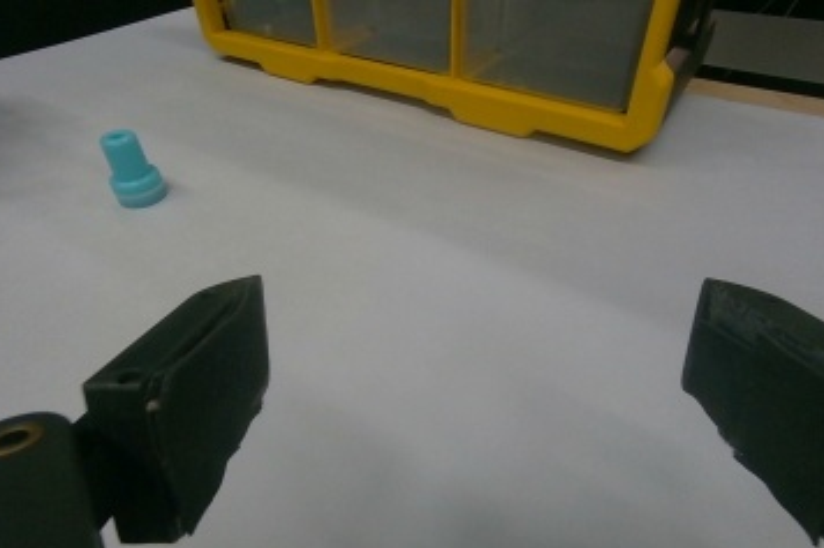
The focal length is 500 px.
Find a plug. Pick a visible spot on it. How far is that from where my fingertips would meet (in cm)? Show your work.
Where the fingertips would meet: pixel (464, 315), depth ≈ 11.2 cm
Plug: pixel (128, 169), depth ≈ 26.6 cm
Forward = object depth − fingertip depth = 26.6 − 11.2 = 15.4 cm
Right of the fingertips ≈ -16.6 cm
Down from the fingertips ≈ -6.6 cm
Total distance = √(forward² + right² + down²) = √(15.4² + (-16.6)² + (-6.6)²) = 23.6 cm
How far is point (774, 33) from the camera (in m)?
1.329
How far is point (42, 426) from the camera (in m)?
0.061
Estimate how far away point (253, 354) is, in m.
0.085
